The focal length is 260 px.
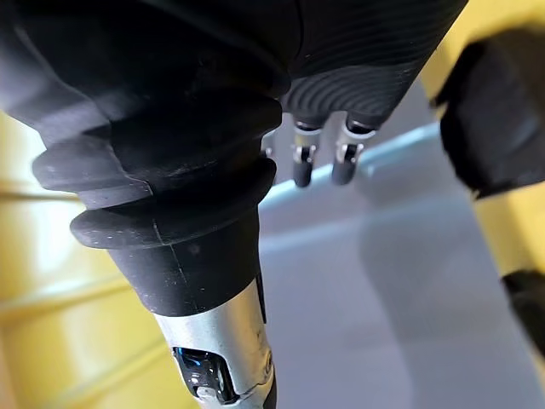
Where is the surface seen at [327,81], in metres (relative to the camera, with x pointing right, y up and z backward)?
(0.019, 0.041, -0.079)

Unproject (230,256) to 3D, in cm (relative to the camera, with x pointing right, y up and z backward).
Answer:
(-1.1, -1.2, -7.7)

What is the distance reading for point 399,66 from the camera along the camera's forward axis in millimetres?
75

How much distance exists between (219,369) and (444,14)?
12.6 centimetres

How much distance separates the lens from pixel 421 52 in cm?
7.2

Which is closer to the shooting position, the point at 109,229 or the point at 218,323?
the point at 109,229

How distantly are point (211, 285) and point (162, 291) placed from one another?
0.015 metres

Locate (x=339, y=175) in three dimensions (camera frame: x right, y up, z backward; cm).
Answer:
(5.8, 3.1, -20.4)

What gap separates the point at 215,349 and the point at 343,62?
99mm

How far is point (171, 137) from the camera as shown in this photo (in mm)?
52

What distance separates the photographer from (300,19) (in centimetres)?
5.5

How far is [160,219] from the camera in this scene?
6.1 centimetres

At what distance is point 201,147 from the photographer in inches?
2.17

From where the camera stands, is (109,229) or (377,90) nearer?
(109,229)

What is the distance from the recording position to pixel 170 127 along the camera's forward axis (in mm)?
51

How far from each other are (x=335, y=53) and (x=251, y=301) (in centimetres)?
8.1

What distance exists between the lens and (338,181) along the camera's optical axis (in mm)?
211

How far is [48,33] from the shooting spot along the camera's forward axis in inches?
1.48

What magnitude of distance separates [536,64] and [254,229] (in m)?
0.266

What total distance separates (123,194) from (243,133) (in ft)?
0.104

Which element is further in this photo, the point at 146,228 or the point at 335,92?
the point at 335,92
